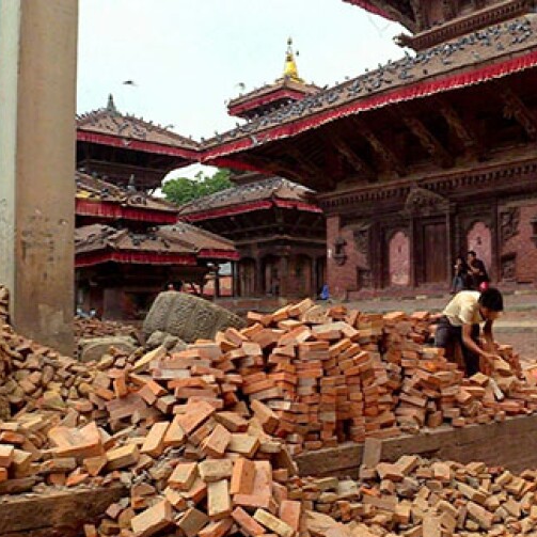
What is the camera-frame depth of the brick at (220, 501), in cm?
405.5
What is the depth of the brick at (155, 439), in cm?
462.9
